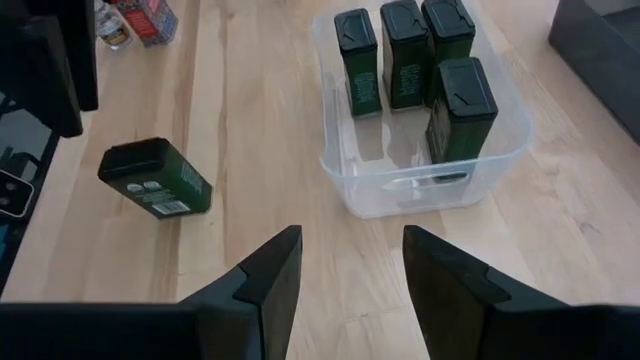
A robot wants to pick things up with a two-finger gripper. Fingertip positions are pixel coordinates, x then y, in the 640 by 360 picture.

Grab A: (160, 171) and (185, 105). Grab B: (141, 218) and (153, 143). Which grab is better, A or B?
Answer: B

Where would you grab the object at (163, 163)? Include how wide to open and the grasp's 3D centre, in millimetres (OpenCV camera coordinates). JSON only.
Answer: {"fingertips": [[136, 209], [184, 146]], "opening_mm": 67, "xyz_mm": [-138, -4, 278]}

